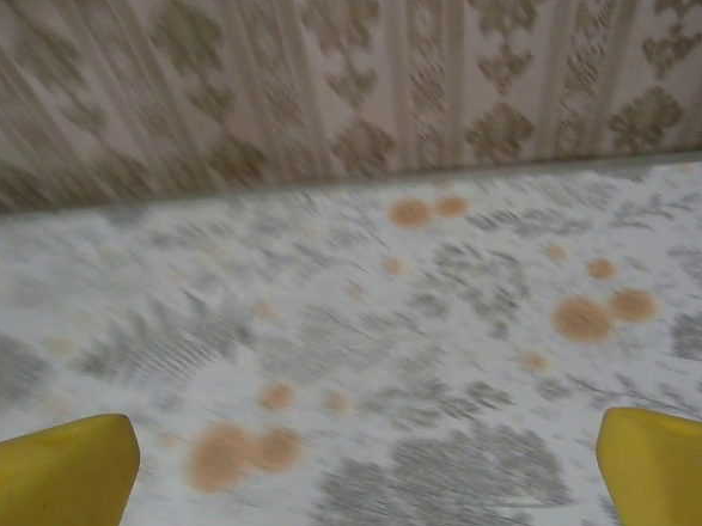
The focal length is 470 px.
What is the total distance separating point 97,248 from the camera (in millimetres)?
495

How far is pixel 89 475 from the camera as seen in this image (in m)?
0.080

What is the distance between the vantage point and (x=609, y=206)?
1.368 ft

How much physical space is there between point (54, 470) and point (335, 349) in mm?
300

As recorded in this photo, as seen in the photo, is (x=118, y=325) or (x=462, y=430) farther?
(x=118, y=325)

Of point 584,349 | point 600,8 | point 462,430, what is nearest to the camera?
point 462,430

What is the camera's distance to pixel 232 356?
38.0 cm

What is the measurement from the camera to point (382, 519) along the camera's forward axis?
0.285 m

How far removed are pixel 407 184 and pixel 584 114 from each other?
18.6 centimetres

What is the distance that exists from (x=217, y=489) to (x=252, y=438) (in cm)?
3.9

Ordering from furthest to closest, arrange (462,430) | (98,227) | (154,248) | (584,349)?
1. (98,227)
2. (154,248)
3. (584,349)
4. (462,430)

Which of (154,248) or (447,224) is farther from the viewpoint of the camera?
(154,248)

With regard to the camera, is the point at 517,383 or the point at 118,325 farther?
the point at 118,325

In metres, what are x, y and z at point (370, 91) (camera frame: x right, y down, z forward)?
(0.019, -0.166, 0.447)

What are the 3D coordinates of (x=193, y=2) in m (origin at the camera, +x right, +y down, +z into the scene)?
(-0.135, -0.223, 0.396)

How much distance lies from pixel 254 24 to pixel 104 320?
0.297 meters

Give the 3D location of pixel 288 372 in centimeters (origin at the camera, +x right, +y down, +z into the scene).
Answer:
(-4.8, 8.4, 36.2)

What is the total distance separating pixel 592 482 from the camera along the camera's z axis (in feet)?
0.912

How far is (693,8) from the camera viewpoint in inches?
14.66

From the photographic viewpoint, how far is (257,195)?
51.0 centimetres

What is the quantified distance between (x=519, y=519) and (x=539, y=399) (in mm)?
78

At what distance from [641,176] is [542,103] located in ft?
0.385

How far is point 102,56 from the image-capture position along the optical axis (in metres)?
0.438
